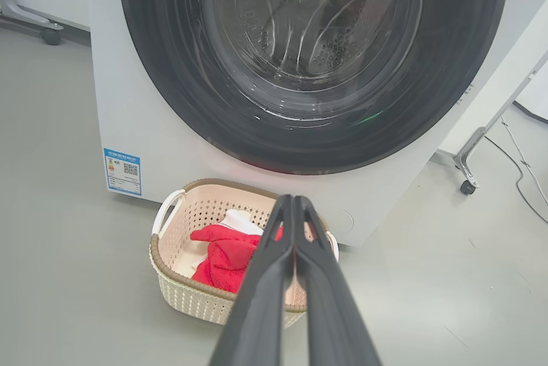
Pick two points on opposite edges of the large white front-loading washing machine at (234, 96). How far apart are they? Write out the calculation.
Physical size ≈ 54.2 cm
Opposite edges: (97, 96), (462, 96)
Apparent size = 462 - 97 = 365 px
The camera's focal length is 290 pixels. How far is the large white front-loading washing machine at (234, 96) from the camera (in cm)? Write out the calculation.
Depth = focal length × physical size / apparent size = 290 × 54.2 / 365 = 43.1 cm
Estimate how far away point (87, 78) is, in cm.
85.4
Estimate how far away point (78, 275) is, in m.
0.459
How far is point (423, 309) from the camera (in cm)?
64.4
